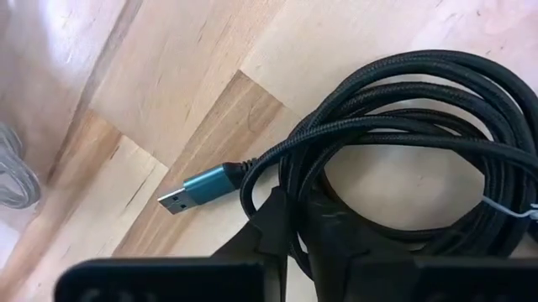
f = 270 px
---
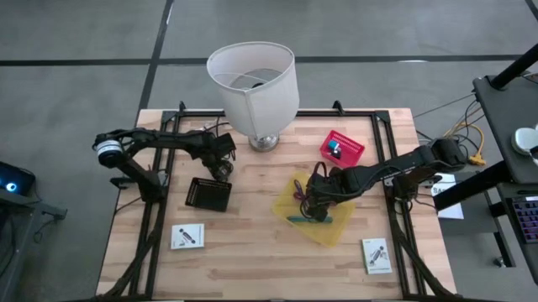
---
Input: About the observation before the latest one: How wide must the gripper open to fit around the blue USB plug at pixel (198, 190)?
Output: About 1.2 cm
